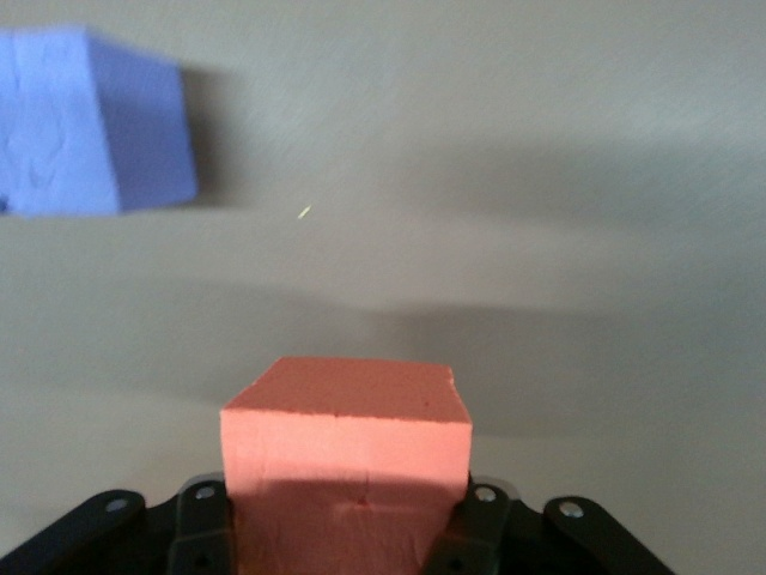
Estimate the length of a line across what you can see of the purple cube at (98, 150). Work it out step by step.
Physical size ≈ 5.8 cm
Endpoints: (98, 36), (98, 213)
Size in the image = 213 − 36 = 177 px
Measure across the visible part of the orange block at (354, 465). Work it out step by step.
Physical size ≈ 5.9 cm
Endpoints: (224, 465), (468, 465)
Size in the image = 468 − 224 = 244 px
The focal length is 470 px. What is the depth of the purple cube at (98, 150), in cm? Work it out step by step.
Depth = focal length × physical size ÷ size in the image = 470 × 5.8 ÷ 177 = 15.4 cm
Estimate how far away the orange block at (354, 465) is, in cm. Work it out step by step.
Depth = focal length × physical size ÷ size in the image = 470 × 5.9 ÷ 244 = 11.4 cm
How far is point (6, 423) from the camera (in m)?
0.269
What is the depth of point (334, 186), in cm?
20.9
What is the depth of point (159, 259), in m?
0.228
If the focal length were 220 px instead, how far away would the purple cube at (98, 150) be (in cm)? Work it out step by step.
Depth = focal length × physical size ÷ size in the image = 220 × 5.8 ÷ 177 = 7.2 cm
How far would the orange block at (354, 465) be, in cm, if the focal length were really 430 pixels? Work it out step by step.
Depth = focal length × physical size ÷ size in the image = 430 × 5.9 ÷ 244 = 10.4 cm
